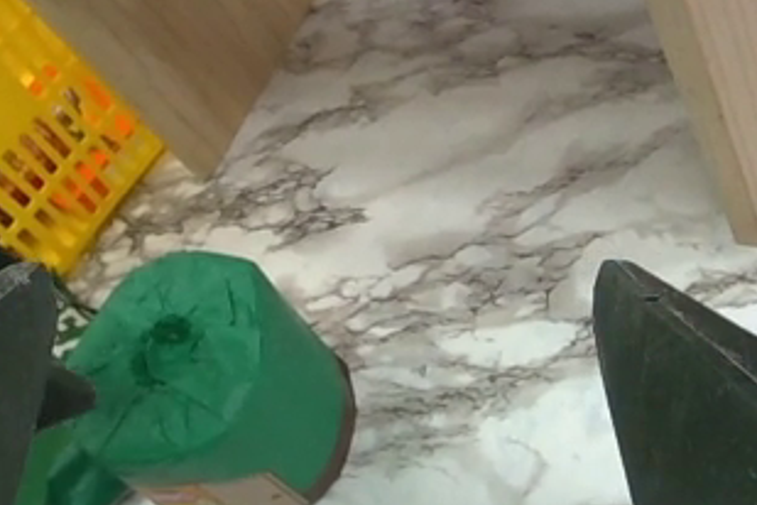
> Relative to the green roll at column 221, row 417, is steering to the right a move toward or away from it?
Away from.
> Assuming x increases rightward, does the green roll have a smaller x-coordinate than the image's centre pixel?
Yes.
